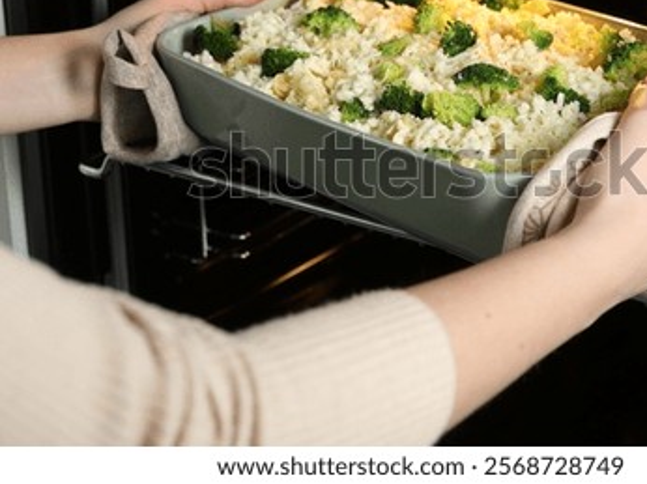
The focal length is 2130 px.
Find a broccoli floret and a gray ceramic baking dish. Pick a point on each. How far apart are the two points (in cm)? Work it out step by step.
Broccoli floret: at (487, 77), depth ~ 123.6 cm
Gray ceramic baking dish: at (350, 150), depth ~ 120.5 cm
Gap in the image plane ~ 8.9 cm
Depth gap = 123.6 - 120.5 = 3.1 cm
Total distance = sqrt(gap in the image plane**2 + depth gap**2) = sqrt(8.9**2 + 3.1**2) = 9.4 cm
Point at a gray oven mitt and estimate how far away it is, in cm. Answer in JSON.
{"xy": [146, 81], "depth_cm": 127.8}
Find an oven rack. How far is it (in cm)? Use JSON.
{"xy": [365, 221], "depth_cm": 124.4}
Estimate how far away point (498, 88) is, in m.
1.235
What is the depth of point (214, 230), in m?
1.533
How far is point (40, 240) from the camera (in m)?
1.477
